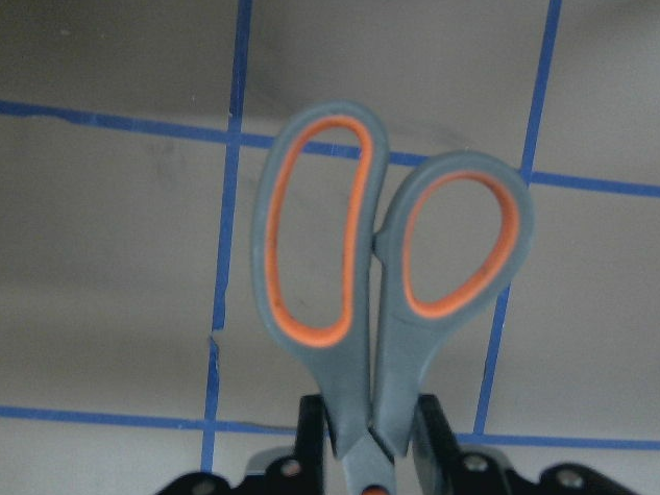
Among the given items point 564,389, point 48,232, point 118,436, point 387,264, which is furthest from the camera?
point 564,389

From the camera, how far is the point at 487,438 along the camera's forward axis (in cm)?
44.0

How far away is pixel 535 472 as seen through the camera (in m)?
0.451

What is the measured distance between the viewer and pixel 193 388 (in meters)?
0.405

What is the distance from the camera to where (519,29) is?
1.242 ft

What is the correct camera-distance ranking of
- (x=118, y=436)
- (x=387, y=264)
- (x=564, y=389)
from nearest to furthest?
(x=387, y=264) → (x=118, y=436) → (x=564, y=389)

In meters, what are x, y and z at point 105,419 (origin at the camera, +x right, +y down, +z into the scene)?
(-0.187, 0.144, 0.402)

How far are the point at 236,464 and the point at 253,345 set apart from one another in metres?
0.110

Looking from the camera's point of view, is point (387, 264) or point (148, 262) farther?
point (148, 262)

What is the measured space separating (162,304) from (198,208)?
8.4cm

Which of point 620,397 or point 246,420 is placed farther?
point 620,397

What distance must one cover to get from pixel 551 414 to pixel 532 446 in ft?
0.116

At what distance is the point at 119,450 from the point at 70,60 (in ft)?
1.029

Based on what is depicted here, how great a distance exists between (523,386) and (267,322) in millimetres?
355

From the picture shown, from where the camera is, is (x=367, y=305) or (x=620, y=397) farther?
(x=620, y=397)

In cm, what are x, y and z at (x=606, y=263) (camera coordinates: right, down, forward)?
(24.1, 1.4, 42.0)

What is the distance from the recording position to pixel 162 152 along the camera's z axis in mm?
370

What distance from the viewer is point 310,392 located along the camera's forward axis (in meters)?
0.415

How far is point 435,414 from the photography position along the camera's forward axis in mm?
142

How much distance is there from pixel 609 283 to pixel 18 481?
0.535 meters

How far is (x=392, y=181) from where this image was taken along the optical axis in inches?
15.38

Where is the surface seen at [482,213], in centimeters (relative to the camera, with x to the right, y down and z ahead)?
(12.6, -2.9, 40.2)

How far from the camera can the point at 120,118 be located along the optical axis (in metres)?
0.363
